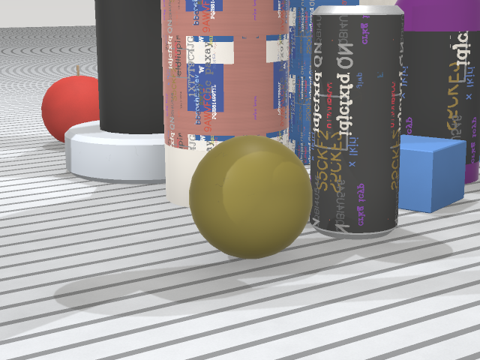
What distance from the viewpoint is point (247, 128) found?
1.839 feet

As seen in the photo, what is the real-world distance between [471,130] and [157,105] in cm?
24.2

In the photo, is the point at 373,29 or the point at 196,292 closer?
the point at 196,292

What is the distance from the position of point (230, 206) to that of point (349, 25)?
12.5cm

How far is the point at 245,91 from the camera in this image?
55.5 centimetres

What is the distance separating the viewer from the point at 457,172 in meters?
0.582

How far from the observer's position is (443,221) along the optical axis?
1.757 ft

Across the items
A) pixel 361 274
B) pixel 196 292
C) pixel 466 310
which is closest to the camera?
pixel 466 310

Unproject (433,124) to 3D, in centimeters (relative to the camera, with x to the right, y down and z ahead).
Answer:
(14.4, -4.2, 63.2)

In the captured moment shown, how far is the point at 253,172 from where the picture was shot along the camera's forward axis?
428mm

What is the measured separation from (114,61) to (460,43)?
26.4cm

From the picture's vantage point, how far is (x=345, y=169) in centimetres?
48.5

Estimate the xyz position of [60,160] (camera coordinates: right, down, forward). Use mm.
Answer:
(-160, -18, 757)

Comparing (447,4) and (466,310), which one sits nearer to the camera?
(466,310)

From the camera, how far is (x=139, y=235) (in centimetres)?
50.8

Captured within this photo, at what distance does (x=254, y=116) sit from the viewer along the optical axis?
56.1cm

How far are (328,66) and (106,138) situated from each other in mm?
232
